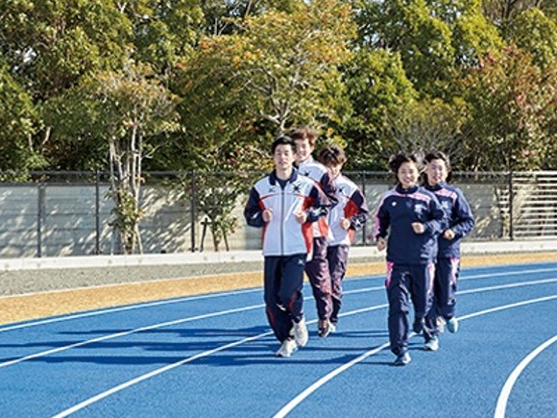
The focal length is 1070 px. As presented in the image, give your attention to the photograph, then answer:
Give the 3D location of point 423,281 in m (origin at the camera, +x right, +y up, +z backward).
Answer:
(1.26, -0.63, -9.31)

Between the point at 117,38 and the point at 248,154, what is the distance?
15.0ft

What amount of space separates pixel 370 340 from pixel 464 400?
3058mm

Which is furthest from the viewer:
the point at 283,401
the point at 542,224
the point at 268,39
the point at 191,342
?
the point at 542,224

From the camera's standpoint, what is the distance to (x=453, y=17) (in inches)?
1421

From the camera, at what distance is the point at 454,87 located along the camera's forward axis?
34354mm

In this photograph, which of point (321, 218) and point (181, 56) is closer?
point (321, 218)

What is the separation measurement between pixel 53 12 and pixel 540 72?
1526cm

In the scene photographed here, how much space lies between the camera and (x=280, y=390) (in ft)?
26.1

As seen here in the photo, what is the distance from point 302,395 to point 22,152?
21.8m

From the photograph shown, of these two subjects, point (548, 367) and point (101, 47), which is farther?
point (101, 47)

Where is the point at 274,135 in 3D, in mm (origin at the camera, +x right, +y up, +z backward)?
(-117, 2009, -29140)

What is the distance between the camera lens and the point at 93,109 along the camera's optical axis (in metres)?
24.7

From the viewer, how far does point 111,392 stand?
796cm

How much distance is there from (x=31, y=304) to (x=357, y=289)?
488cm

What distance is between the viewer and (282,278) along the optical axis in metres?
9.52

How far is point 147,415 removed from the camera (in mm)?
7143

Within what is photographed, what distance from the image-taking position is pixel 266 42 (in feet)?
83.8

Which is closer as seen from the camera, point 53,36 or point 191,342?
point 191,342

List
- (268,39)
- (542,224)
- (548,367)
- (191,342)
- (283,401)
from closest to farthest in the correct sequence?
(283,401)
(548,367)
(191,342)
(268,39)
(542,224)

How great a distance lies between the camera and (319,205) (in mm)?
9587

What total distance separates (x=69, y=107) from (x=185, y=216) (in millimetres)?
4575

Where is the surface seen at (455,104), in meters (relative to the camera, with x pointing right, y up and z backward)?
(5.48, 3.24, -33.17)
